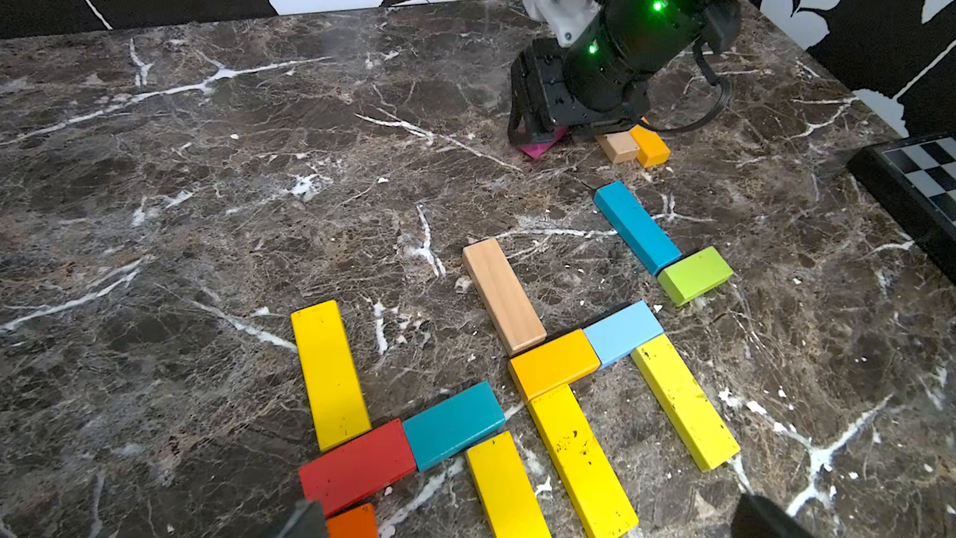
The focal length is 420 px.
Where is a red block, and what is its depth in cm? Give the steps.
Location: (369, 463)
Endpoints: (345, 443), (371, 494)
Span in the image = sqrt((371 - 345)^2 + (494 - 443)^2) = 57 px
Real span ≈ 3.1 cm
Distance from the camera = focal length * real span / span in the image = 420 * 3.1 / 57 = 22.8 cm
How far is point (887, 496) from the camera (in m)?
0.302
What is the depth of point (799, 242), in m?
0.419
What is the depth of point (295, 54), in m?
0.440
